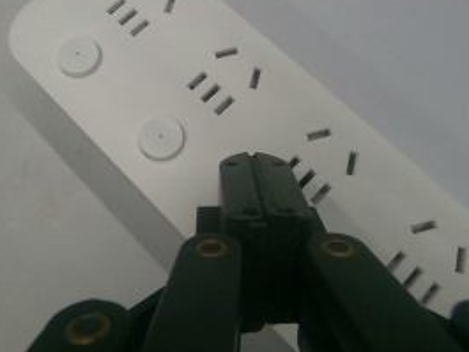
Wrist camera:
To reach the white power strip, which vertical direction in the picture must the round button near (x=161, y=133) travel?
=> up
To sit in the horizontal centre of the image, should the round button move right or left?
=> right
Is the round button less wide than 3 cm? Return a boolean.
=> true
